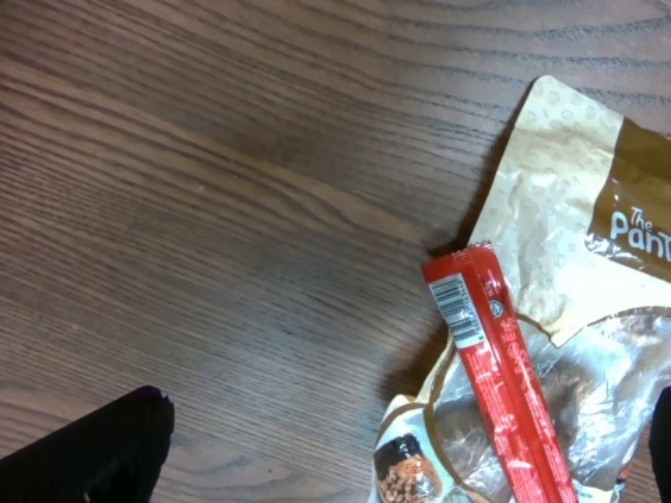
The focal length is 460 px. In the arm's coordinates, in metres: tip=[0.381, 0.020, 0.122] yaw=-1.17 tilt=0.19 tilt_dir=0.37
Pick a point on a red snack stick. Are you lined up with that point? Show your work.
Red snack stick: pixel (464, 277)
Spot straight below the gripper: (399, 253)
Offset right in the picture ≈ 0.029 m
Offset up in the picture ≈ -0.005 m
Picture right, in the arm's axes = (cos(yaw), sin(yaw)) = (cos(-1.17), sin(-1.17)) = (0.390, -0.921)
Picture up, in the arm's axes = (-sin(yaw), cos(yaw)) = (0.921, 0.390)
Move = offset right × picture right + offset up × picture up = 0.029 × (0.390, -0.921) + (-0.005) × (0.921, 0.390) = (0.007, -0.029) m
Goal = tip + move = (0.381, 0.020) + (0.007, -0.029) = (0.388, -0.009) m
Length of the move = √(0.007² + (-0.029)²) = 0.030 m
Lined up (within 0.02 m)? 0.030 ≥ 0.02, so no
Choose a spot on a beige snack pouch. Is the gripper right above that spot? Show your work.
Beige snack pouch: pixel (650, 245)
Spot straight below the gripper: (399, 253)
Offset right in the picture ≈ 0.108 m
Offset up in the picture ≈ 0.011 m
Picture right, in the arm's axes = (cos(yaw), sin(yaw)) = (cos(-1.17), sin(-1.17)) = (0.390, -0.921)
Picture up, in the arm's axes = (-sin(yaw), cos(yaw)) = (0.921, 0.390)
Move = offset right × picture right + offset up × picture up = 0.108 × (0.390, -0.921) + 0.011 × (0.921, 0.390) = (0.052, -0.095) m
Goal = tip + move = (0.381, 0.020) + (0.052, -0.095) = (0.433, -0.075) m
Length of the move = √(0.052² + (-0.095)²) = 0.108 m
Lined up (within 0.02 m)? 0.108 ≥ 0.02, so no
